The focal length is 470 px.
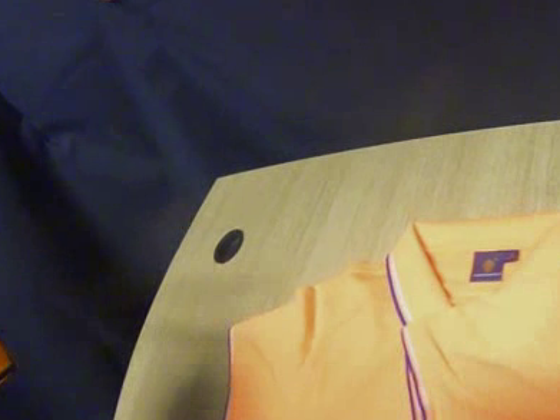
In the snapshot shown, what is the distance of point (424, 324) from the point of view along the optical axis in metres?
0.329

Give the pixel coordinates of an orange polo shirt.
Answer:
(512,367)

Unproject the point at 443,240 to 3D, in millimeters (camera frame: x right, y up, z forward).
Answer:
(141, -29, 379)

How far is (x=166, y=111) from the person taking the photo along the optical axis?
61.9 centimetres

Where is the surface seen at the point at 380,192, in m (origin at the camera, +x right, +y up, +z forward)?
(0.109, 0.021, 0.494)

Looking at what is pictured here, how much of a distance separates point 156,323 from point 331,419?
37.4cm

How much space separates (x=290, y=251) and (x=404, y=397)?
25.6cm

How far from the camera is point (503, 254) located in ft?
1.075

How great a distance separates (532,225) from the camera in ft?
1.055

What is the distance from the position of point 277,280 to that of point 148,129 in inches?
13.15

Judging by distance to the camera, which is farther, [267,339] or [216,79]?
[216,79]

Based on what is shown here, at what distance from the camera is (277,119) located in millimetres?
576

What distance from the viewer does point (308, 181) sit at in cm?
60.7

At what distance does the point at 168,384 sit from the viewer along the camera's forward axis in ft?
1.750

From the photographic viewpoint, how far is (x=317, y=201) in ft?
1.842

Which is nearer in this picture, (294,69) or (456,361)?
(456,361)

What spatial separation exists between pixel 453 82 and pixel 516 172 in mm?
117

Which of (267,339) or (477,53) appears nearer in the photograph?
(477,53)
